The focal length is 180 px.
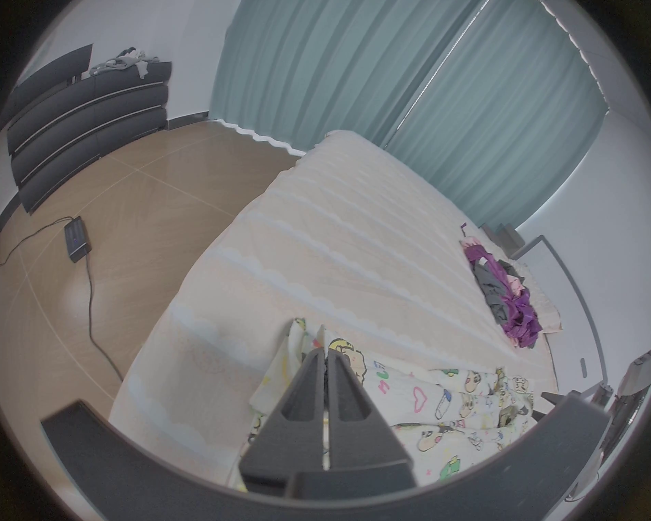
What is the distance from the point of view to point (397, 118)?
103.6cm

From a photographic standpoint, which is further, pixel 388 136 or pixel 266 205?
pixel 388 136

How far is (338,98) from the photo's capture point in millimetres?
1051

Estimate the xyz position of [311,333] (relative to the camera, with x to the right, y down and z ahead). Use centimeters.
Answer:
(-1.3, 6.6, 15.3)

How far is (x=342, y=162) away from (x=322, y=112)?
1.11 meters

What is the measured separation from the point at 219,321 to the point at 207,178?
3.299ft

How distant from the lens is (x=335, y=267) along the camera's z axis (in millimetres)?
223

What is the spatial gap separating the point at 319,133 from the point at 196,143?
3.175 ft

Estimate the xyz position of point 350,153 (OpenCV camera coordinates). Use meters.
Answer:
(0.094, -0.392, 0.588)

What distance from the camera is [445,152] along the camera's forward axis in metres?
1.13

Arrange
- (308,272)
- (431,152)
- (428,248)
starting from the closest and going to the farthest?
(308,272) → (428,248) → (431,152)

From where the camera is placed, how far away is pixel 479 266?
1.444ft

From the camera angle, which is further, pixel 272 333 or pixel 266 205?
pixel 266 205

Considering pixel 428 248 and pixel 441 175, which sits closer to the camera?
pixel 428 248

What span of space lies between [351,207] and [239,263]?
0.768 ft

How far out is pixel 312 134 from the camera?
51.22 inches

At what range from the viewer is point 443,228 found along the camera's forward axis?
1.794ft

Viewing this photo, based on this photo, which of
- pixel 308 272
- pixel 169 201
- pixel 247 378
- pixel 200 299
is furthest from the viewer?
pixel 169 201

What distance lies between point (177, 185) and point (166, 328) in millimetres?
938

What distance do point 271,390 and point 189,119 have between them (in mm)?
1993

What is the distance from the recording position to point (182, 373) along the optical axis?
95 millimetres

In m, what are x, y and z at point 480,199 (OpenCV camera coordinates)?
(1.476, -0.581, 1.304)

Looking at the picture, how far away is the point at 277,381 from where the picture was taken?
113mm
